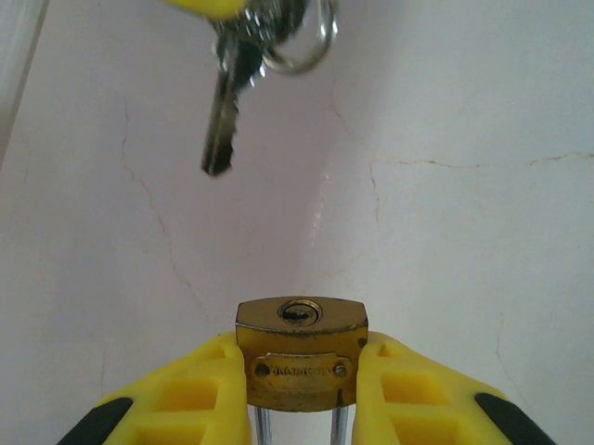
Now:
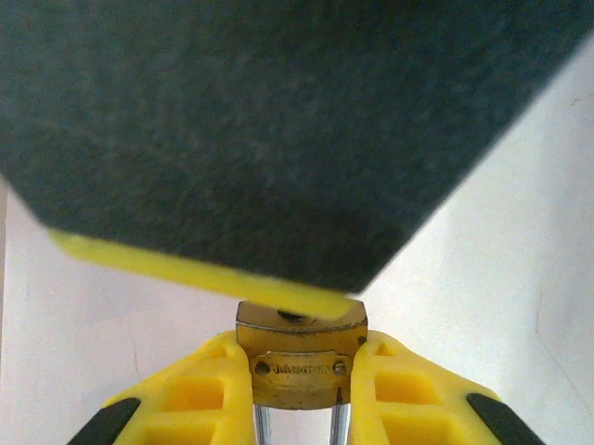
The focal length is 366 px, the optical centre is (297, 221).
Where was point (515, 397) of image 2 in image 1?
hidden
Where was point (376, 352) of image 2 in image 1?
moved
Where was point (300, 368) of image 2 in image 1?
moved
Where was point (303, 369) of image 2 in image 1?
moved
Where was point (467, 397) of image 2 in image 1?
on the gripper
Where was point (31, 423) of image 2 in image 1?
out of view
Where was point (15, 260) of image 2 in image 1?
out of view
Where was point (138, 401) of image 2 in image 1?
on the gripper
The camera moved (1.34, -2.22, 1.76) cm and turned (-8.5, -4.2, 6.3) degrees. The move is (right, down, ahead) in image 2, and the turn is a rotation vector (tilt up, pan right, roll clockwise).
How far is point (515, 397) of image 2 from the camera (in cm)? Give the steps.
Same point in image 1: hidden, so can't triangulate
Depth ≈ 15.7 cm
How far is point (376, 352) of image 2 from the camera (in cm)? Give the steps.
Same point in image 1: it moved, so can't triangulate
Depth ≈ 8.2 cm
